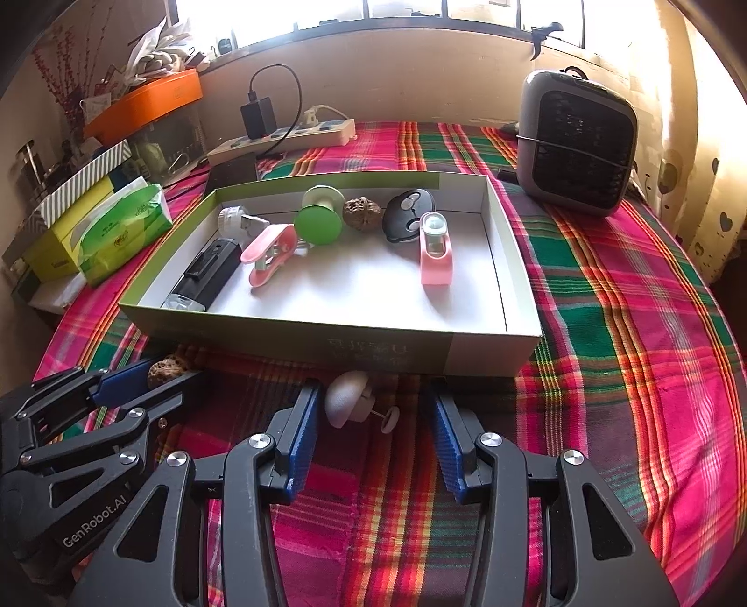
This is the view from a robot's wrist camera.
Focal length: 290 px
<question>Which is further off, the walnut seen at x=362, y=214 or the pink nail clipper seen at x=437, y=262?</question>
<answer>the walnut</answer>
<question>Judging by the image, how wide do you think the pink nail clipper seen at x=437, y=262 is?</question>
<answer>1.8 cm</answer>
